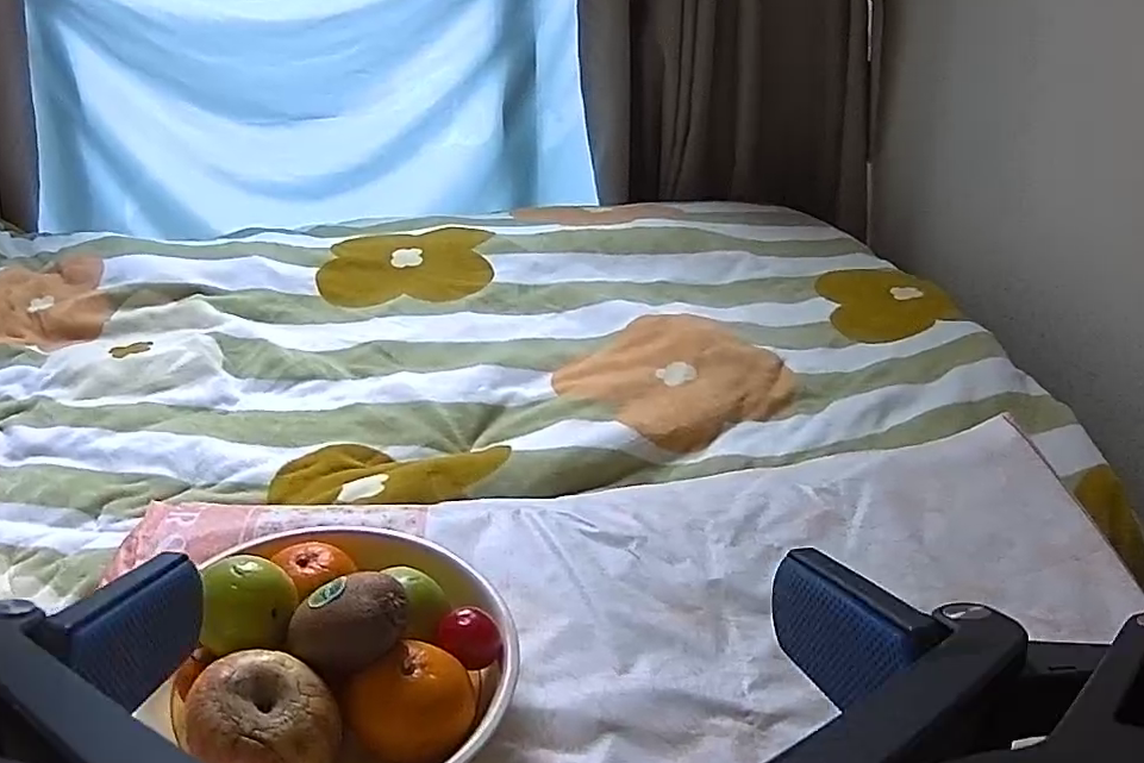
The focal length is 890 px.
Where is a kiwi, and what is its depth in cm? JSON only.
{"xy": [348, 624], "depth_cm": 37.9}
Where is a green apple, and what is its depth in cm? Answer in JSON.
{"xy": [249, 598], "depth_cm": 39.8}
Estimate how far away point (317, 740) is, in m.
0.350
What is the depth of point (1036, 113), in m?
1.077
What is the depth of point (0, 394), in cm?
106.7
